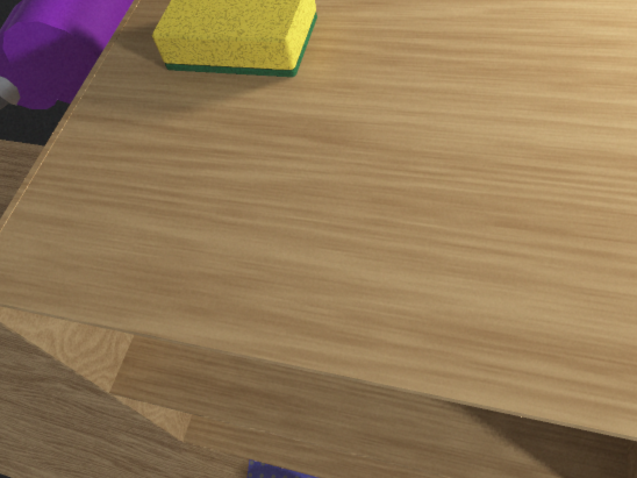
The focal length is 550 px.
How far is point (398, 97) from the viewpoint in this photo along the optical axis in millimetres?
392

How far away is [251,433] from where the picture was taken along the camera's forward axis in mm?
695

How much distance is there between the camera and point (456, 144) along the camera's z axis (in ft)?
1.187

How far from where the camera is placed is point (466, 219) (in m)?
0.331

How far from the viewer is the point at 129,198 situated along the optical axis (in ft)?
1.232

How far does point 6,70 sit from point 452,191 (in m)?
0.725

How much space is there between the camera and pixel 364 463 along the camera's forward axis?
0.658m

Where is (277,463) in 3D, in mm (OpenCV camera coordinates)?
(-51, 278, 671)

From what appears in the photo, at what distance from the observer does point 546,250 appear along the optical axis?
31.3cm

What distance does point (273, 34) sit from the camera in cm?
39.4

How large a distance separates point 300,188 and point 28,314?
0.232m

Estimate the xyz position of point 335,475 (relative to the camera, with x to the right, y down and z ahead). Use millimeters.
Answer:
(20, 284, 655)

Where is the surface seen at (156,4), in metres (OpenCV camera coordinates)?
(-0.142, -0.205, 0.492)

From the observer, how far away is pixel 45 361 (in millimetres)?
797
